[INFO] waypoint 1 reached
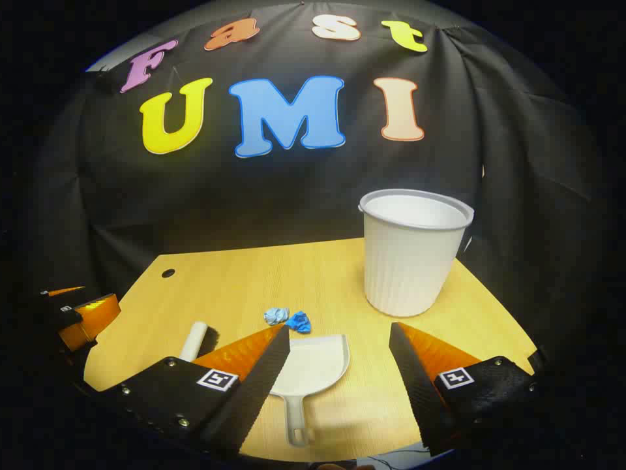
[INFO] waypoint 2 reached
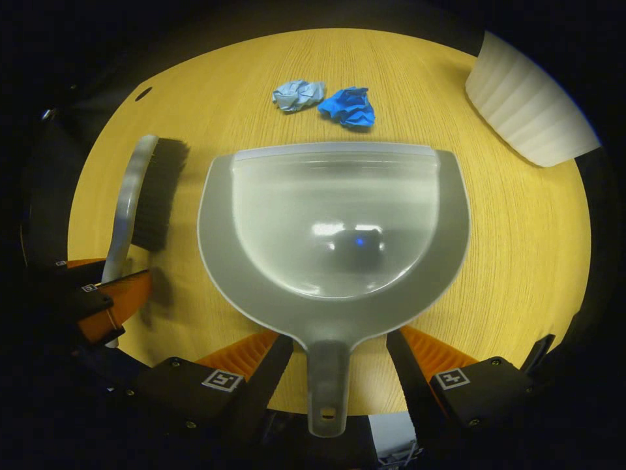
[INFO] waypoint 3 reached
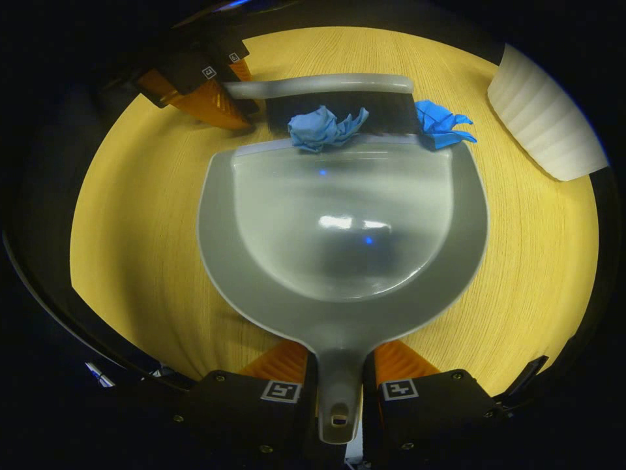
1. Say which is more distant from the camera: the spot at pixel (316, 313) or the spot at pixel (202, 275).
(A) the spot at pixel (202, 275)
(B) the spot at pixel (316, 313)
(A) the spot at pixel (202, 275)
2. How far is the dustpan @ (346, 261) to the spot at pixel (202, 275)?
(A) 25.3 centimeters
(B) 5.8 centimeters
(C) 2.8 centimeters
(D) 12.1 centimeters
(D) 12.1 centimeters
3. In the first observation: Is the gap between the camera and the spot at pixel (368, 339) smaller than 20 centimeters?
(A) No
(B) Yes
(A) No
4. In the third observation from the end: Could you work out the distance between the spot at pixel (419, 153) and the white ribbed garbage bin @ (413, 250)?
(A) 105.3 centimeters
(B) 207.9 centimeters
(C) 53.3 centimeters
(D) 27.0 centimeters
(C) 53.3 centimeters
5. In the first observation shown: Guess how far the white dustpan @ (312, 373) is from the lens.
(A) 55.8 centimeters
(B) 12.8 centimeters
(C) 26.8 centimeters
(C) 26.8 centimeters
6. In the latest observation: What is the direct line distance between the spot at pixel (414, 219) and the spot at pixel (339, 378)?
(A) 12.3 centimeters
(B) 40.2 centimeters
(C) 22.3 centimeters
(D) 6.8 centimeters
(A) 12.3 centimeters
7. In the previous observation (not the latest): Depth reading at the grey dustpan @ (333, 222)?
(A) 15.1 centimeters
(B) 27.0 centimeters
(A) 15.1 centimeters
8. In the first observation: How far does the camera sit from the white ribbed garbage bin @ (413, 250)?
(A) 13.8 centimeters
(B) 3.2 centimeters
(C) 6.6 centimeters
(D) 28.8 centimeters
(D) 28.8 centimeters
